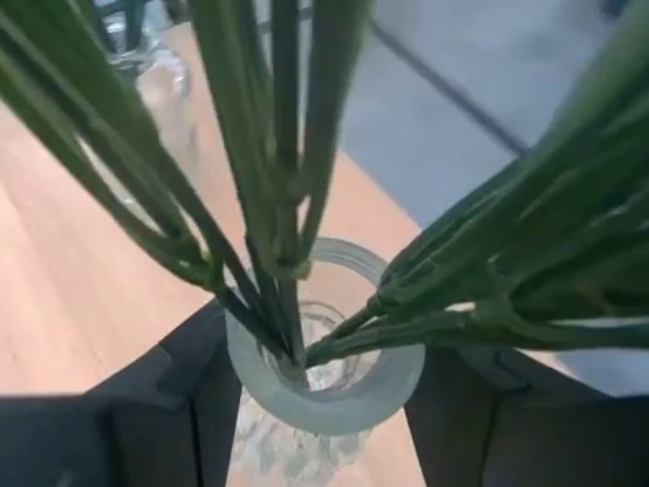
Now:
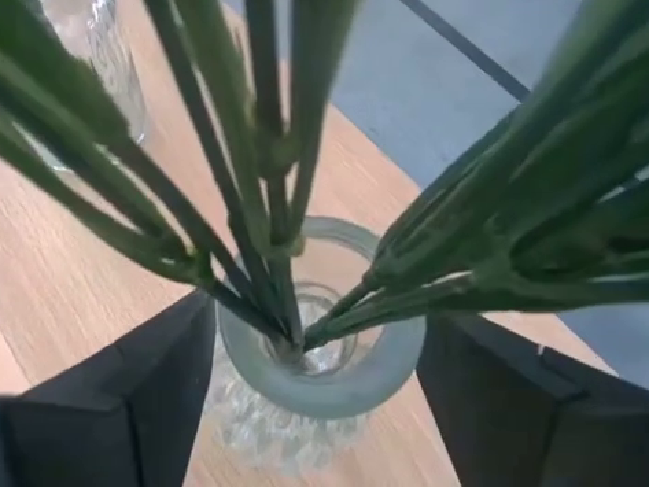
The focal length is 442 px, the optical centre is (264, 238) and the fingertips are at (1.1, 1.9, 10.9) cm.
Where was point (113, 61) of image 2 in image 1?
[182, 123]
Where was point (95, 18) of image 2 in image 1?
[174, 90]
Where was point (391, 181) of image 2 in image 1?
[395, 222]
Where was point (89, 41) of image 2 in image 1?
[169, 108]
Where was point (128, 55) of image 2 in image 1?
[193, 119]
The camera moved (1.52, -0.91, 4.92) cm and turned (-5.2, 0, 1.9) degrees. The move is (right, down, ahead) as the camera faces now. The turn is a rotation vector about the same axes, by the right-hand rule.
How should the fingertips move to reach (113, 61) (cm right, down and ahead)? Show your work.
In image 1: (182, 123)
Lens distortion: small
Corrected for the turn = (182, 123) rotated by (5.2, 0, -1.9) degrees = (175, 82)
Shift in x = 175 - 113 = 62 px
Pixels from centre = 175 - 264 = -89 px
Depth = (focal length × move right - pixels from centre × move ahead) / shift = (442 × 1.52 - (-89) × 4.92) / 62 = (671.84 - (-437.88)) / 62 = 1109.72 / 62 = 17.9 cm
Right of the camera = (x - centre x) × depth / focal length = (113 - 264) × 17.9 / 442 = -6.1 cm
Down from the camera = (y - centre y) × depth / focal length = (61 - 238) × 17.9 / 442 = -7.2 cm
From the fingertips = (right, down, depth) - fingertips = (-6.1, -7.2, 17.9) - (1.1, 1.9, 10.9) = (-7.2, -9.1, 7.0) cm
Between the fingers? no
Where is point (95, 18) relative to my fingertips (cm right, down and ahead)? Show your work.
In image 1: (174, 90)
Lens distortion: small
Corrected for the turn = (174, 90) rotated by (5.2, 0, -1.9) degrees = (165, 47)
Shift in x = 165 - 95 = 70 px
Pixels from centre = 165 - 264 = -99 px
Depth = (focal length × move right - pixels from centre × move ahead) / shift = (442 × 1.52 - (-99) × 4.92) / 70 = (671.84 - (-487.08)) / 70 = 1158.92 / 70 = 16.6 cm
Right of the camera = (x - centre x) × depth / focal length = (95 - 264) × 16.6 / 442 = -6.3 cm
Down from the camera = (y - centre y) × depth / focal length = (18 - 238) × 16.6 / 442 = -8.3 cm
From the fingertips = (right, down, depth) - fingertips = (-6.3, -8.3, 16.6) - (1.1, 1.9, 10.9) = (-7.4, -10.2, 5.7) cm
Between the fingers? no
